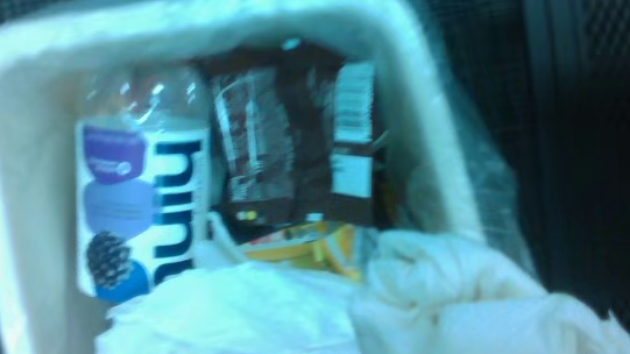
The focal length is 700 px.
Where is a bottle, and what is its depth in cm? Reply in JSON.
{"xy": [142, 125], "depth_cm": 37.0}
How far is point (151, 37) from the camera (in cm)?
33.6
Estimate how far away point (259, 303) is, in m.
0.34
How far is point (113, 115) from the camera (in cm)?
37.1
